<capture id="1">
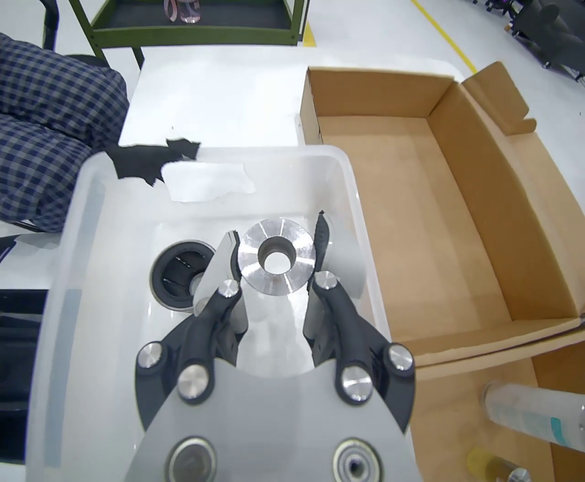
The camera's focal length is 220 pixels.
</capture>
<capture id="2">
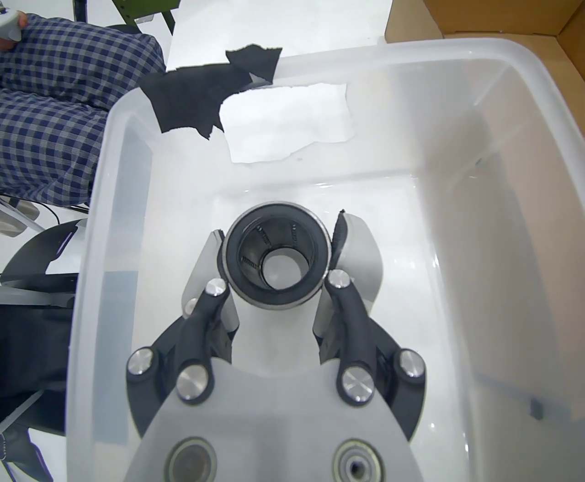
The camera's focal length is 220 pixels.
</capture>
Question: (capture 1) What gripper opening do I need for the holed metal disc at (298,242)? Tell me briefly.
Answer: 3.8 cm

